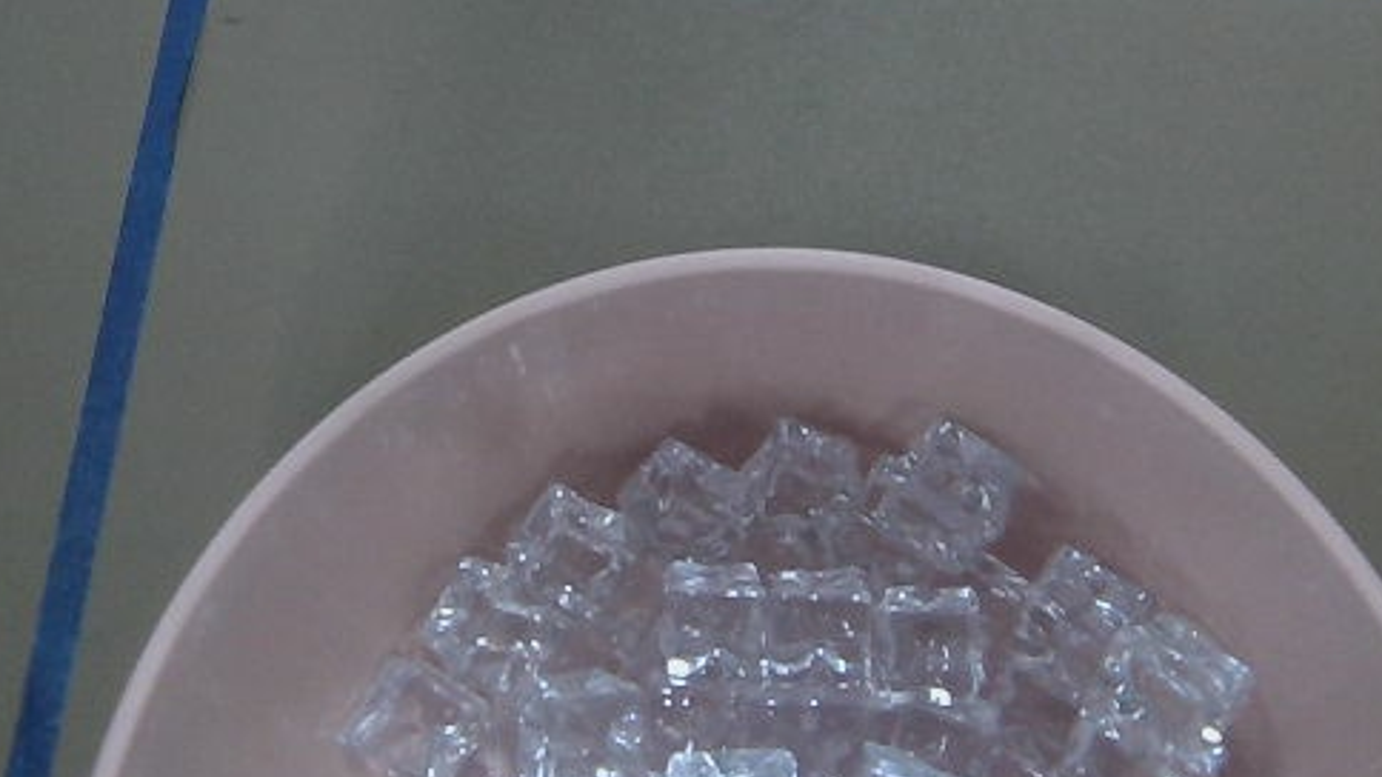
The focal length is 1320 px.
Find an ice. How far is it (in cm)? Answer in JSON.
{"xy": [415, 729], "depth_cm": 24.8}
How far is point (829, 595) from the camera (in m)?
0.250
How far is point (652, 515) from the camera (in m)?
0.261
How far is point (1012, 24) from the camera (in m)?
0.318
